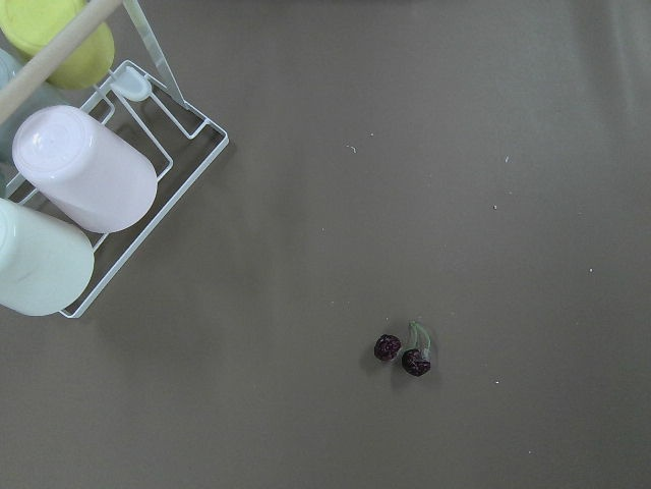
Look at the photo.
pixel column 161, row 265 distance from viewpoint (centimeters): 45
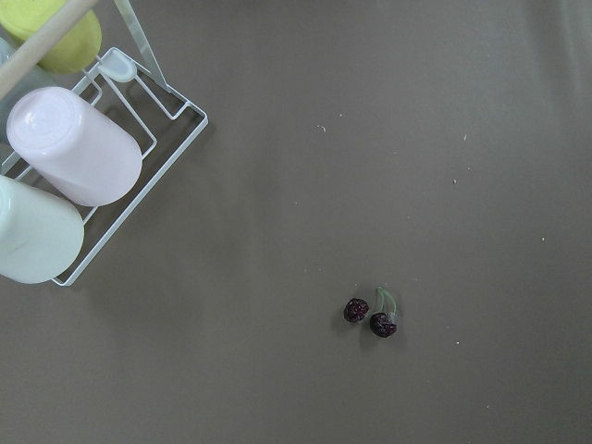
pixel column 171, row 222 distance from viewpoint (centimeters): 45
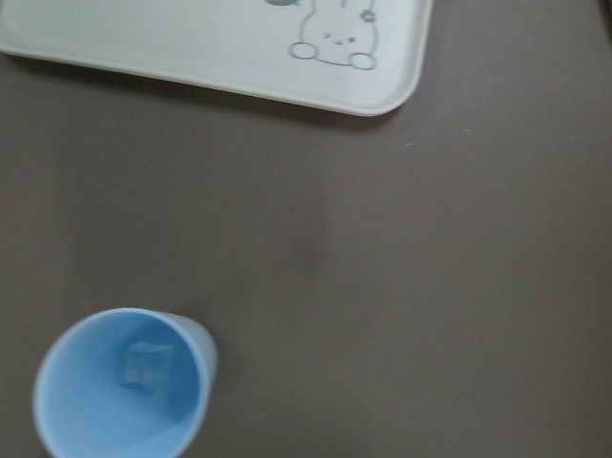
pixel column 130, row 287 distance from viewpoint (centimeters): 29
